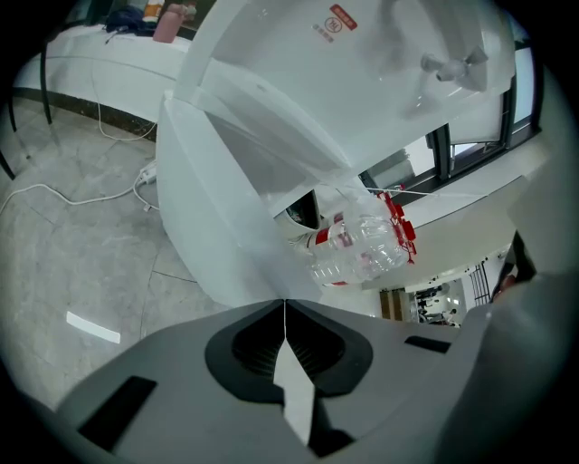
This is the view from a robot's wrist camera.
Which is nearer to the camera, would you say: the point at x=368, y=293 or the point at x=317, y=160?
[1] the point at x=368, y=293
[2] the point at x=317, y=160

2

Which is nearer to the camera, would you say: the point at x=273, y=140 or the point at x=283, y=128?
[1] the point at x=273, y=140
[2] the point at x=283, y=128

2

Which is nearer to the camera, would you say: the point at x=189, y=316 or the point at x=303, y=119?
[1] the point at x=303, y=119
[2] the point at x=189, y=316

1

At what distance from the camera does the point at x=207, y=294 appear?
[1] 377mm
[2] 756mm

1

